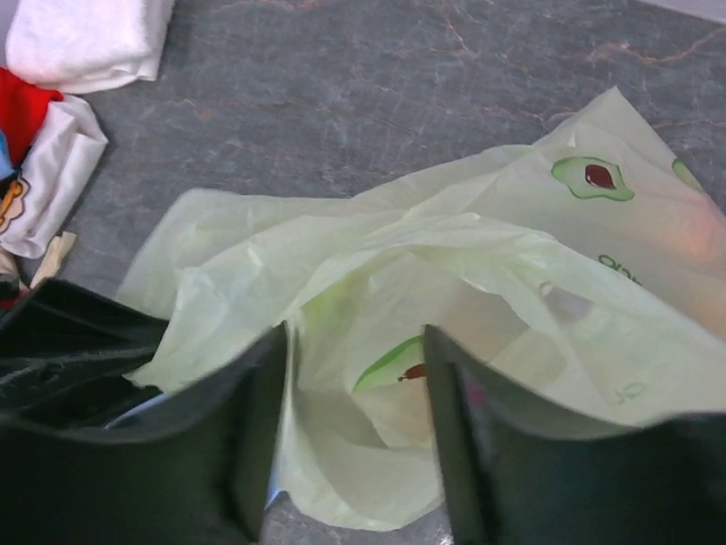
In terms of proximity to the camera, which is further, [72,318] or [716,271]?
[716,271]

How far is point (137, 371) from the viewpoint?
218mm

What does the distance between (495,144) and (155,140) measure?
1.217 ft

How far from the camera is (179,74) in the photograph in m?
0.510

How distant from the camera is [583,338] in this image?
218 millimetres

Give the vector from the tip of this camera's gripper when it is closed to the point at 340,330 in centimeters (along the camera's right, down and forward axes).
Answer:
(-0.8, 0.6, 6.1)

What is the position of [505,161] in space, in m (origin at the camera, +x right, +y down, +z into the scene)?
(0.125, -0.097, 0.384)

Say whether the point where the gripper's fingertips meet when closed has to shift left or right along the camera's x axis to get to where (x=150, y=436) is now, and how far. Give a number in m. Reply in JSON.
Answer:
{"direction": "left", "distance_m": 0.027}

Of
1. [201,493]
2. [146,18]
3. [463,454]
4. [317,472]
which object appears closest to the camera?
[201,493]

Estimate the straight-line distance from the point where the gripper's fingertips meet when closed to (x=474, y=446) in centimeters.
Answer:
7.3

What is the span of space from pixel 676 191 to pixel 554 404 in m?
0.340

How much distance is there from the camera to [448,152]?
40.9 cm

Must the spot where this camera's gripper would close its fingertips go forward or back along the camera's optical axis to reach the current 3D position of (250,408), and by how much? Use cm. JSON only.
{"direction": "back", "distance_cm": 5.6}

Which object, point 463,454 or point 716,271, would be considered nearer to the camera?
point 463,454

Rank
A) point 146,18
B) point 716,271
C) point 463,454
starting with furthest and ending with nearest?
point 146,18
point 716,271
point 463,454

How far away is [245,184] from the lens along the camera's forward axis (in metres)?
0.459

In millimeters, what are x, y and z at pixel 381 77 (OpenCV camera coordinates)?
(21, -195, 441)

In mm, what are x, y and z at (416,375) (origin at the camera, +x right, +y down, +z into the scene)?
(30, 55, 242)

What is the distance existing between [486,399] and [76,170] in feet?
1.815

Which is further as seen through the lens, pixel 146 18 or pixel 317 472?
pixel 146 18

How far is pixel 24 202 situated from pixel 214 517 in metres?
0.548

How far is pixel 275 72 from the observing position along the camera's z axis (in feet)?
1.559

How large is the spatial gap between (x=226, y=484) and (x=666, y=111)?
0.437m

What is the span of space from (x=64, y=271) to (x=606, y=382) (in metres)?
0.545

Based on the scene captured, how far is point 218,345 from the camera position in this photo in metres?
0.213

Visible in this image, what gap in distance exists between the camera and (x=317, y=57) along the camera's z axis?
1.525 ft

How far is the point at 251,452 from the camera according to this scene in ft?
0.310
